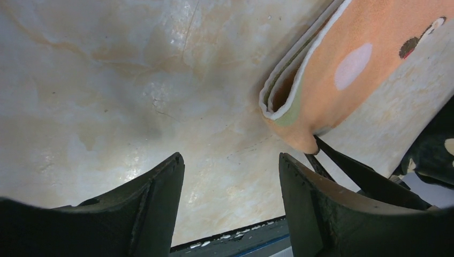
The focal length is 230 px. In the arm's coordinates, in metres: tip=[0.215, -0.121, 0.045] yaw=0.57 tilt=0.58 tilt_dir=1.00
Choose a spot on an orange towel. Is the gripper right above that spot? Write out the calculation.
Orange towel: pixel (350, 53)
Where the gripper would land: (205, 128)
Error right in the image ≈ 0.136 m
Error up in the image ≈ 0.039 m
Image right, in the arm's axes = (cos(yaw), sin(yaw)) = (cos(0.57), sin(0.57)) = (0.842, 0.540)
Image up, in the arm's axes = (-sin(yaw), cos(yaw)) = (-0.540, 0.842)
Move = error right × image right + error up × image up = 0.136 × (0.842, 0.540) + 0.039 × (-0.540, 0.842) = (0.093, 0.106) m
Target = tip + move = (0.215, -0.121) + (0.093, 0.106) = (0.308, -0.015) m
Distance to move = √(0.093² + 0.106²) = 0.141 m
Lined up (within 0.02 m)? 0.141 ≥ 0.02, so no
